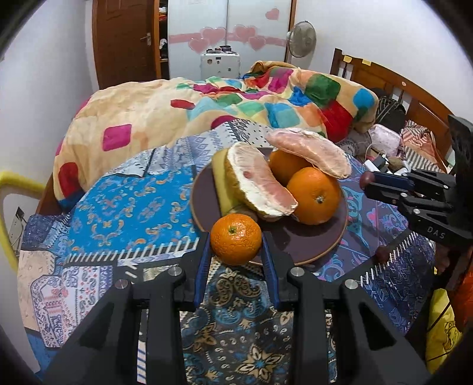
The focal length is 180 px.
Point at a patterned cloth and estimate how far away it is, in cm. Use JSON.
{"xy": [125, 119], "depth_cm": 43.2}
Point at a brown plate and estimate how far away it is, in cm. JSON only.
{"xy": [306, 243], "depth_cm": 17.3}
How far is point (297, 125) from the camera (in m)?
0.523
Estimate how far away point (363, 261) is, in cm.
16.1
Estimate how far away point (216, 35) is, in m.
1.359
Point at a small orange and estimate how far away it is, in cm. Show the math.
Location: (235, 235)
Endpoints: (213, 251), (258, 226)
Size in pixels = √((258 - 213)² + (251 - 226)²) = 51 px
Real size ≈ 3.1 cm
Depth = focal length · real size / size in pixels = 180 · 3.1 / 51 = 10.9 cm
